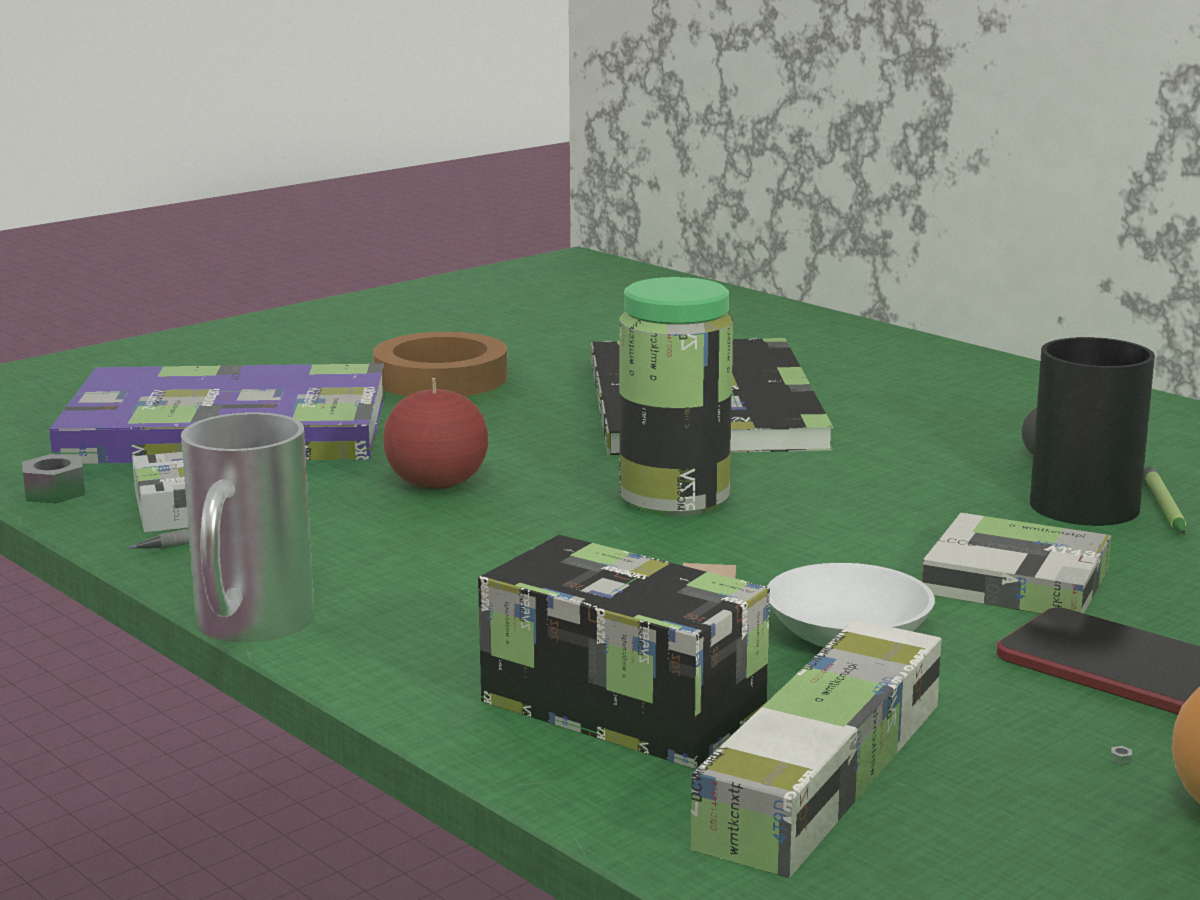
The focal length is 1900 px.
Given 0.6 m, is the bowl located at 847,599 nearer the camera than that? (Y/N)
N.
Tell me the distance from the viewpoint to the nut located at 1121,755.
0.92 m.
What distance separates the jar located at 675,396 from the camera?
1.20 m.
Any idea how far the surface at 503,268 is from the box located at 814,748?
1.10 m.
What's the depth of the box located at 814,748 in this frame?
0.85 m.
The surface at 706,597 — depth?
0.93 m.
If I'm looking through this camera, how far away is the surface at 274,423?
1.08 m.
